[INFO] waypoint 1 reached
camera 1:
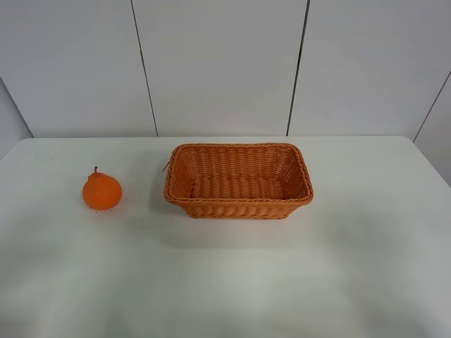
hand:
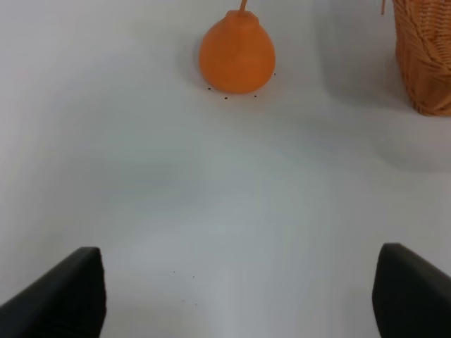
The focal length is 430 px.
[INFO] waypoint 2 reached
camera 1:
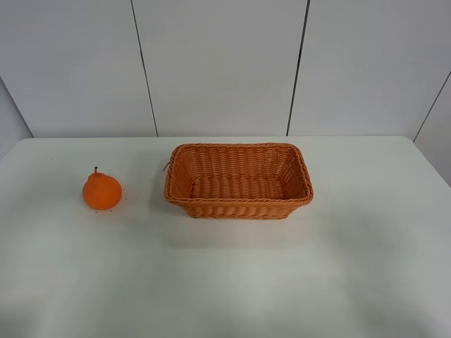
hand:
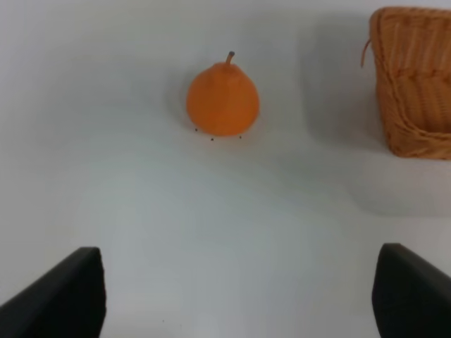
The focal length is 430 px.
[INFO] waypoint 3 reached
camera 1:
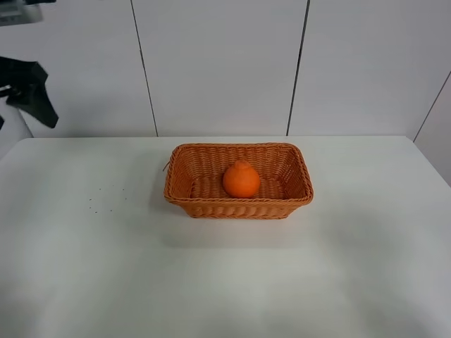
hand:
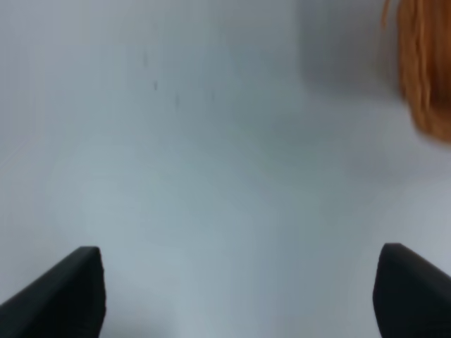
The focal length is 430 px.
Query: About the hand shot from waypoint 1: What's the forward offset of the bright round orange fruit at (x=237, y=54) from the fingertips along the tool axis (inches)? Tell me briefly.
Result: 13.6 in more.
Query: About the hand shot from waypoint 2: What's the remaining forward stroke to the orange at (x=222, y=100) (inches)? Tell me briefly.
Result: 13.4 in ahead.
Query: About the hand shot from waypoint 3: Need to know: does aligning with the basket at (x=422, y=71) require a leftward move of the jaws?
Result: No
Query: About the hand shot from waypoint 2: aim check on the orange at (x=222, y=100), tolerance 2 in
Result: Yes
